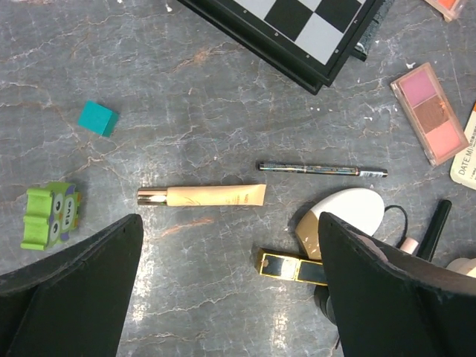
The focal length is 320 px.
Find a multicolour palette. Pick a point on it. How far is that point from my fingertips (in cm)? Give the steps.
Where the fingertips would meet: at (229, 219), depth ≈ 14.9 cm
Multicolour palette: at (419, 94), depth ≈ 34.8 cm
Forward = object depth - fingertip depth = 34.8 - 14.9 = 19.9 cm
Right of the fingertips ≈ 20.5 cm
Down from the fingertips ≈ -11.1 cm
Straight-line distance = sqrt(forward^2 + right^2 + down^2) = sqrt(19.9^2 + 20.5^2 + (-11.1)^2) = 30.7 cm
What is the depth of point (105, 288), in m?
0.104
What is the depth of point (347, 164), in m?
0.349
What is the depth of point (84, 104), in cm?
31.5
